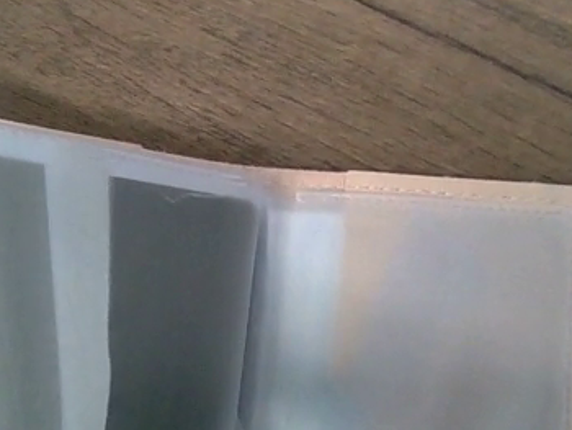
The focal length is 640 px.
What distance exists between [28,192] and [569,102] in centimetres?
10.9

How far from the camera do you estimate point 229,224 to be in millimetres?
121

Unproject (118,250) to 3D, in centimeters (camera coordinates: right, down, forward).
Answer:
(-2.9, 0.6, 10.9)

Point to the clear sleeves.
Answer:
[438,304]

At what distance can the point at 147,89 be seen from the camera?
14.0 centimetres

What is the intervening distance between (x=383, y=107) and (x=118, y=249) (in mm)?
64

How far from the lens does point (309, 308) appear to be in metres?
0.126

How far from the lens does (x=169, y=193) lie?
0.382ft

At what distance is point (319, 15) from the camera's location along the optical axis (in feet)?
0.466

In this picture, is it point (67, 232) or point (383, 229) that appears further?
point (383, 229)

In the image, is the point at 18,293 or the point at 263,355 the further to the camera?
the point at 263,355

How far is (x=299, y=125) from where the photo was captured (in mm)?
138

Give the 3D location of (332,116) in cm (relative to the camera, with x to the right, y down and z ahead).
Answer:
(0.9, -2.1, 13.8)

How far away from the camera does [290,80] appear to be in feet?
0.458

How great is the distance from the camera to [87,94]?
0.139 meters
